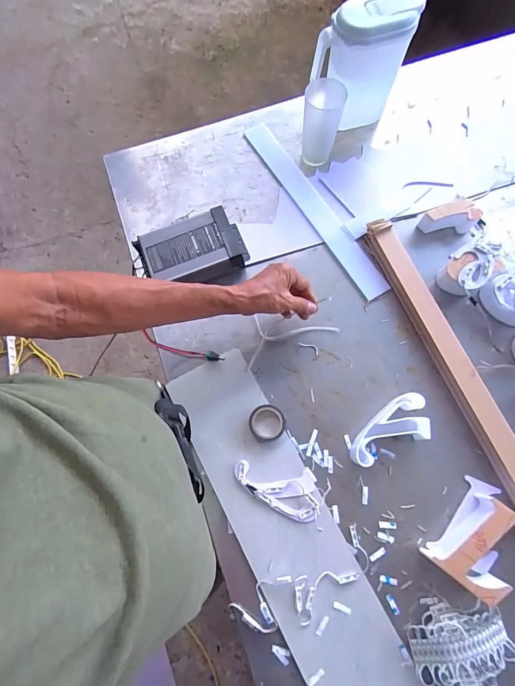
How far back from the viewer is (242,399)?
0.557 meters

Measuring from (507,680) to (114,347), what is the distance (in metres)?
1.392

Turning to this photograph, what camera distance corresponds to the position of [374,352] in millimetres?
578

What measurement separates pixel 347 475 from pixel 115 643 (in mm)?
372

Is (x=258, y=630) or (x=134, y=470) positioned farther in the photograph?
(x=258, y=630)

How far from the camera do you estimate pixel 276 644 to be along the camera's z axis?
18.36 inches

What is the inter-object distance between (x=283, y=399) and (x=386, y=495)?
0.213 metres

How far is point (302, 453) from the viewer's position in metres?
0.534

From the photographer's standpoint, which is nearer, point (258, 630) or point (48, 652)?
point (48, 652)

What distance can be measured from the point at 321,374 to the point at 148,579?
388 mm

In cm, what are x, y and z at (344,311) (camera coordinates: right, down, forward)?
(15.7, -5.6, 60.3)

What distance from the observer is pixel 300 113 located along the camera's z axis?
0.718 metres

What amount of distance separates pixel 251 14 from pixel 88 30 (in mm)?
980

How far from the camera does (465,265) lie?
1.886 ft

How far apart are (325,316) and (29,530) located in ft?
1.624

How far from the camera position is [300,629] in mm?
466

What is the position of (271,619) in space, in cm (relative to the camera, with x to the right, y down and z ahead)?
(1.9, 38.0, 46.0)

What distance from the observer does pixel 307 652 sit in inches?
18.08

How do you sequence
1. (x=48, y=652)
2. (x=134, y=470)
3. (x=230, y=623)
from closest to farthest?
(x=48, y=652) < (x=134, y=470) < (x=230, y=623)

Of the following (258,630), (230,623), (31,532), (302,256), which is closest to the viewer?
(31,532)

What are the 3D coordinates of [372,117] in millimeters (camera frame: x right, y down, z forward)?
(245, -481, 713)

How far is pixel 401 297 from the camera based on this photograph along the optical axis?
23.58 inches

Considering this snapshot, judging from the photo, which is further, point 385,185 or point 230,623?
point 230,623
